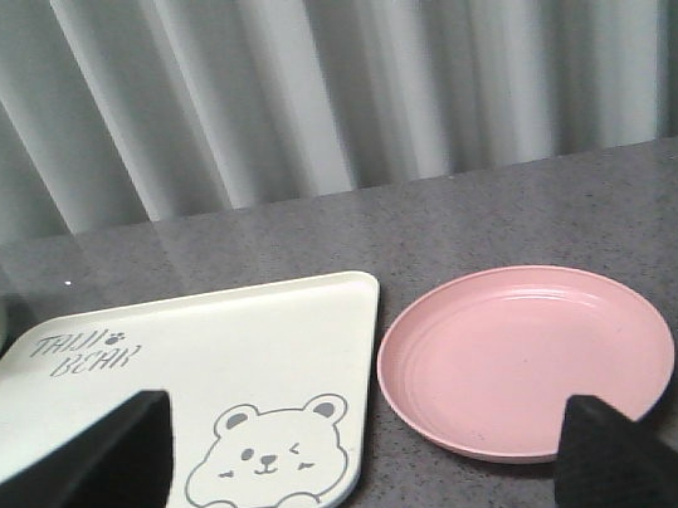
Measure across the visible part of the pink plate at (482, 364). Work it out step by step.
Real size ≈ 18.9 cm
Endpoints: (377, 364), (672, 364)
Size in pixels = 672 - 377 = 295 px
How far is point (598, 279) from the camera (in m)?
0.472
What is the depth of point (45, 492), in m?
0.080
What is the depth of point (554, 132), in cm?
73.5
